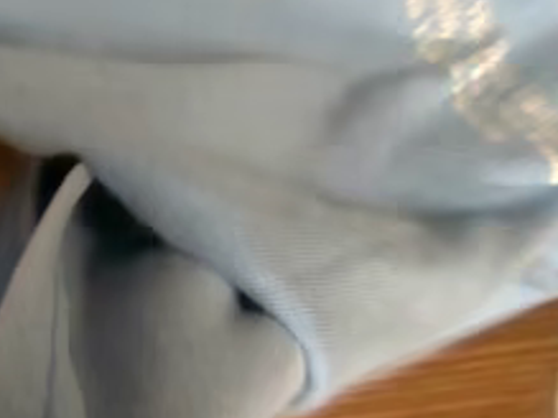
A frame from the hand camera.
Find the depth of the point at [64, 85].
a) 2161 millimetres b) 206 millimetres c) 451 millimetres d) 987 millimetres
b
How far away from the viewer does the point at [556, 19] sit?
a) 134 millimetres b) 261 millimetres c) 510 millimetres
b
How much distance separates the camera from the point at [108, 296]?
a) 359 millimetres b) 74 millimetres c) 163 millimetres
c
